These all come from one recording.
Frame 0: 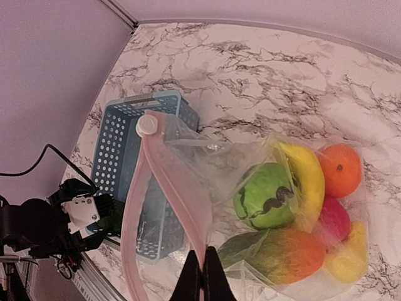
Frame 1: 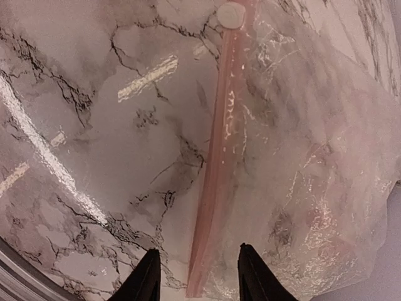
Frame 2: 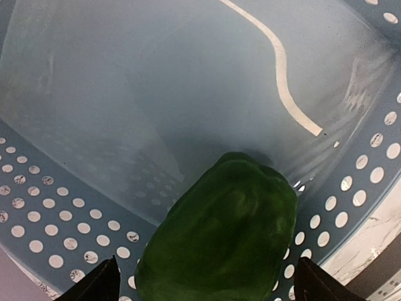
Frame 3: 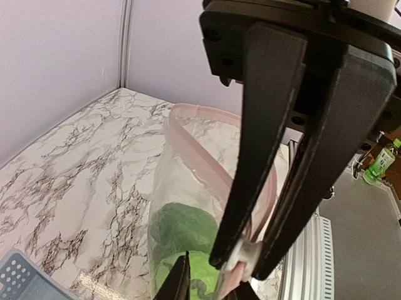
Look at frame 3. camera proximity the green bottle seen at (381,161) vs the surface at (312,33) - The surface at (312,33).
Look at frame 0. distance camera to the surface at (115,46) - 68 cm.
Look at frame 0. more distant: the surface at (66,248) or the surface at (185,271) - The surface at (66,248).
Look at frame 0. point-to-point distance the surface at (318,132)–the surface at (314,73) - 12 cm.
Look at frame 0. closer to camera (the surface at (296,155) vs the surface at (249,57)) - The surface at (296,155).
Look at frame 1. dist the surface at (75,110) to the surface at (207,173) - 10 cm.
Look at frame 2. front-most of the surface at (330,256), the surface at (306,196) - The surface at (330,256).
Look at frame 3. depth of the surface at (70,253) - 30 cm.
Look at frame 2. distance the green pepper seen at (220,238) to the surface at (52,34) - 17 cm.
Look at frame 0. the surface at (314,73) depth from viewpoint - 34 cm.
